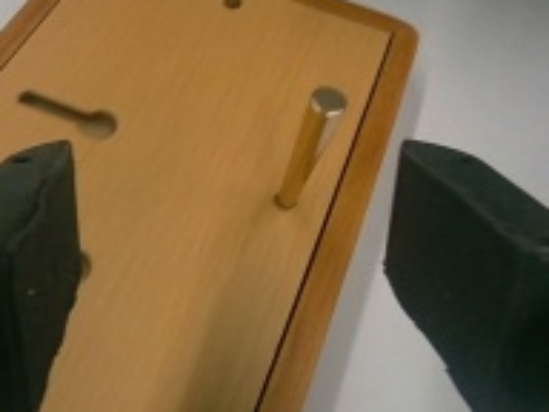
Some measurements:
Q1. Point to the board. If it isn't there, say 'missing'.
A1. [190, 55]

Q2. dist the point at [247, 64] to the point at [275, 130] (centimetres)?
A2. 2.7cm.

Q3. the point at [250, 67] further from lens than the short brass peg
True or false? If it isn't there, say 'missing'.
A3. True.

